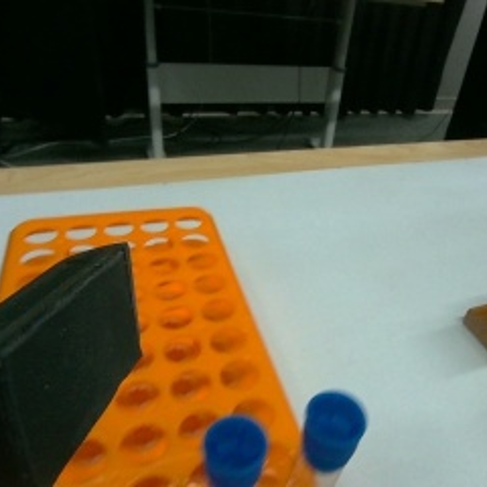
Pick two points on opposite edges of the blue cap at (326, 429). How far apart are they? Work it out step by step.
True size ≈ 1.4 cm
Edge pixels: (305, 419), (356, 444)
Apparent size = √((356 - 305)² + (444 - 419)²) = 57 px
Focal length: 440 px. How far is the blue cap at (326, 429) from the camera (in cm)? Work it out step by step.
Depth = focal length × true size / apparent size = 440 × 1.4 / 57 = 10.8 cm
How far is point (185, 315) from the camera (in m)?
0.238
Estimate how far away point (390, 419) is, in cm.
25.5
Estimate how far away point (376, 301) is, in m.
0.338
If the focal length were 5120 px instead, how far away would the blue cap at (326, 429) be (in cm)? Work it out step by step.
Depth = focal length × true size / apparent size = 5120 × 1.4 / 57 = 125.8 cm
